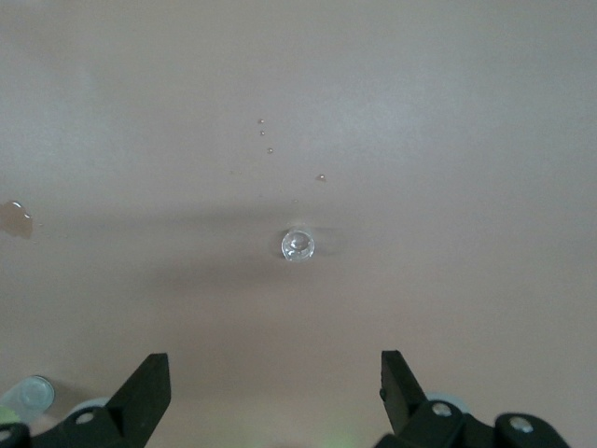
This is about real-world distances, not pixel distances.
As the crow flies, point (x=58, y=417) to point (x=225, y=183) is 58 cm.
The depth of point (x=113, y=316) is 66 cm.
Measured in 3D, the distance from point (x=210, y=433) to point (x=28, y=312) is 41 cm.
The depth at point (x=225, y=183) is 61 cm.
The z-distance from the camera to point (x=28, y=312) is 67 cm.
